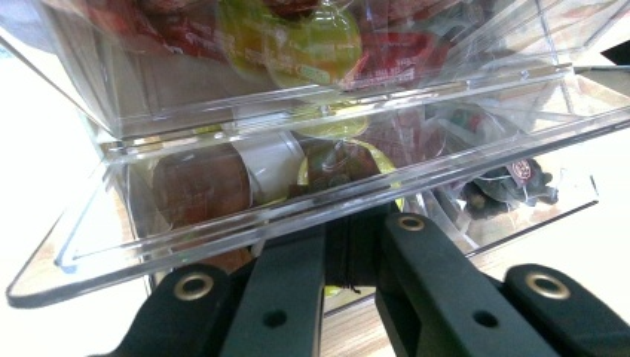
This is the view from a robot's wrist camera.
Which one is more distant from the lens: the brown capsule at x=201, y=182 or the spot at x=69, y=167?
The spot at x=69, y=167.
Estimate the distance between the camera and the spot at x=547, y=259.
26.4 centimeters.
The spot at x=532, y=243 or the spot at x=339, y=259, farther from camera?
The spot at x=532, y=243.
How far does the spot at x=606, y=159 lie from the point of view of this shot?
34.5 centimeters.
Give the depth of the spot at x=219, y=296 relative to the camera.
5.6 centimeters.
